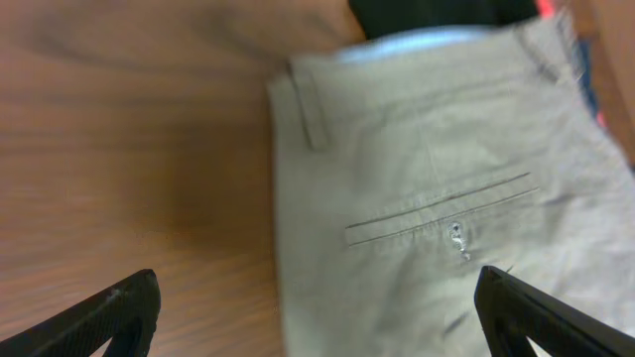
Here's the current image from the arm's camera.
* **gripper lateral delta to the grey garment at (452,170) (inches):** right: 3.5
* **distance from fingertips to the cloth at (387,18) (inches):** 8.8
* **the grey garment at (452,170) forward offset from the jaw tips along the tool axis (inches):** 4.7
